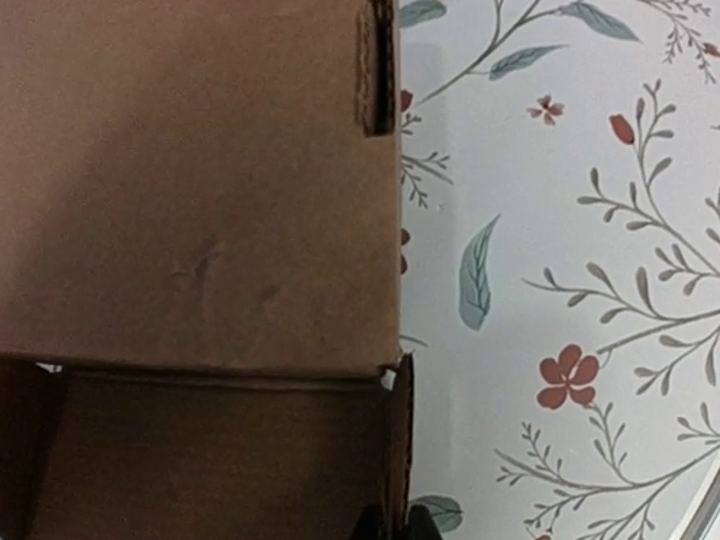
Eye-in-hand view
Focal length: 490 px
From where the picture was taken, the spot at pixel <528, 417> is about 124 mm away.
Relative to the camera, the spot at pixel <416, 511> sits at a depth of 87 mm.
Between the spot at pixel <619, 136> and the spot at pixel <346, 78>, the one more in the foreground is the spot at pixel <346, 78>.
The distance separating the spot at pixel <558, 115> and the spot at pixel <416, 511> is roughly 120 mm.
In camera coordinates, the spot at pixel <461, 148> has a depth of 140 mm.
